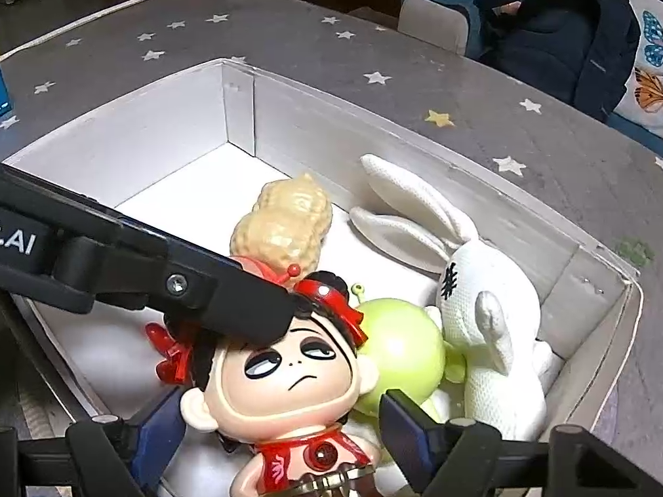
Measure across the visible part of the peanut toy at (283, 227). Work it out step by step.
Physical size: about 4.3 cm
Opposite edges: (253, 205), (320, 253)
Apparent size = sqrt((320 - 253)^2 + (253 - 205)^2) = 82 px
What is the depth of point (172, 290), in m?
0.120
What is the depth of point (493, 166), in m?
0.331
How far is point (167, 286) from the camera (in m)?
0.119
